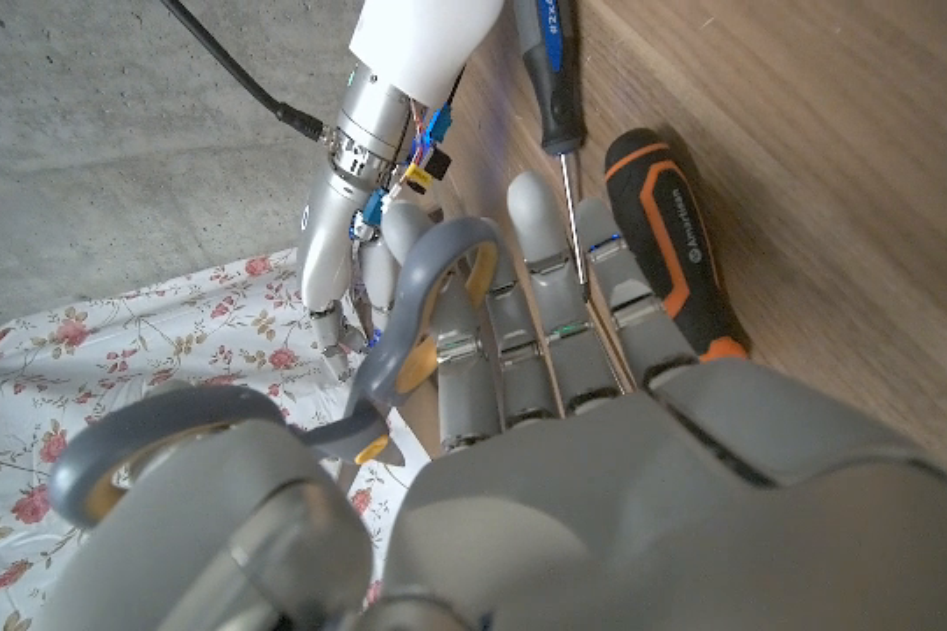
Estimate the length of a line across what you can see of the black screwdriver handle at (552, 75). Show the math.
True size: about 3.0 cm
Edges: (531, 78), (578, 72)
Size in the image = sqrt((578 - 531)^2 + (78 - 72)^2) = 47 px
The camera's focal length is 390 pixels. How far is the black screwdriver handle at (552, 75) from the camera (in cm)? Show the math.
Depth = focal length * true size / size in the image = 390 * 3.0 / 47 = 24.9 cm
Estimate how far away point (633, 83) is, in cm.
22.0
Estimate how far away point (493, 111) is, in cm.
39.4
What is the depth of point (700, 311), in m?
0.183
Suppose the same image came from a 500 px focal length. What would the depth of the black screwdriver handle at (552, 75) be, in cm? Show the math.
Depth = focal length * true size / size in the image = 500 * 3.0 / 47 = 31.9 cm
